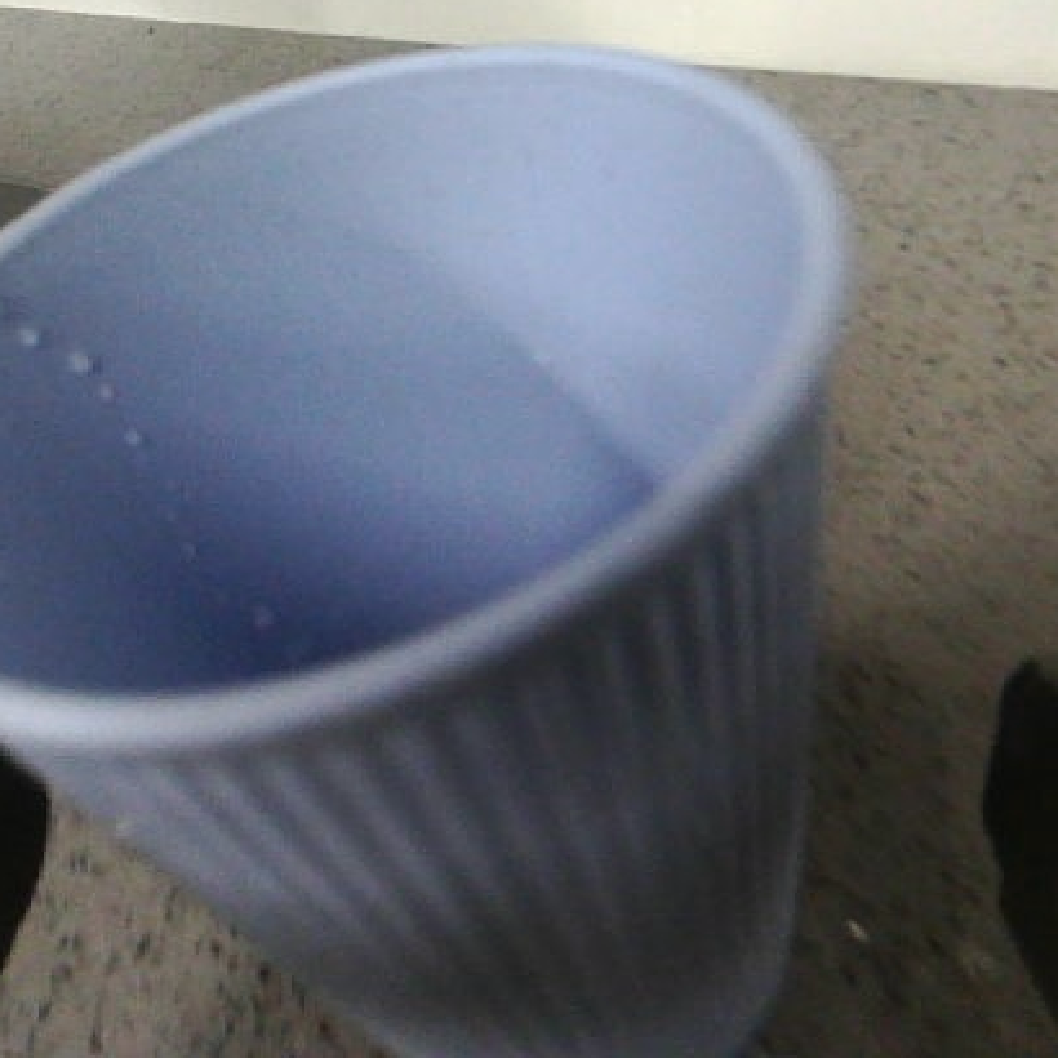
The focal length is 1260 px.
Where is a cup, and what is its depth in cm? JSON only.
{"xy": [352, 597], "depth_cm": 14.6}
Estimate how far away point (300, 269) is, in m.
0.135
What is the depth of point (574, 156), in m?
0.126
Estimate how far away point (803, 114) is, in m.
0.310
